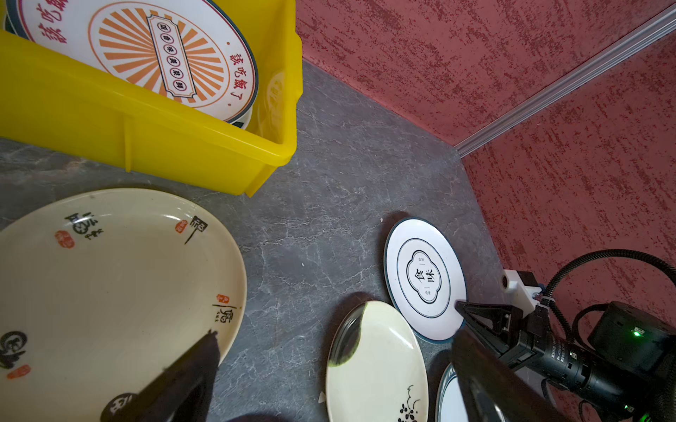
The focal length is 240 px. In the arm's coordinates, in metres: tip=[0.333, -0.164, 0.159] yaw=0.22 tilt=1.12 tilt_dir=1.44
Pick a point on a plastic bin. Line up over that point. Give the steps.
Plastic bin: pixel (74, 110)
Where the gripper would land: (226, 356)
Error right in the image ~ -0.134 m
Error up in the image ~ 0.118 m
Image right, in the arm's axes = (cos(yaw), sin(yaw)) = (cos(0.22), sin(0.22)) = (0.976, 0.218)
Image up, in the arm's axes = (-sin(yaw), cos(yaw)) = (-0.218, 0.976)
Move = error right * image right + error up * image up = -0.134 * (0.976, 0.218) + 0.118 * (-0.218, 0.976) = (-0.157, 0.086) m
Target = tip + move = (0.333, -0.164) + (-0.157, 0.086) = (0.176, -0.078) m
Length of the move = sqrt((-0.157)**2 + 0.086**2) = 0.179 m
Already lined up (within 0.02 m)? 0.179 >= 0.02, so no
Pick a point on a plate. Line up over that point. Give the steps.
Plate: pixel (376, 375)
Where the gripper would land: (226, 356)
Error right in the image ~ 0.170 m
Error up in the image ~ -0.018 m
Image right, in the arm's axes = (cos(yaw), sin(yaw)) = (cos(0.22), sin(0.22)) = (0.976, 0.218)
Image up, in the arm's axes = (-sin(yaw), cos(yaw)) = (-0.218, 0.976)
Move = error right * image right + error up * image up = 0.170 * (0.976, 0.218) + (-0.018) * (-0.218, 0.976) = (0.170, 0.019) m
Target = tip + move = (0.333, -0.164) + (0.170, 0.019) = (0.503, -0.145) m
Length of the move = sqrt(0.170**2 + 0.019**2) = 0.171 m
Already lined up (within 0.02 m)? 0.171 >= 0.02, so no
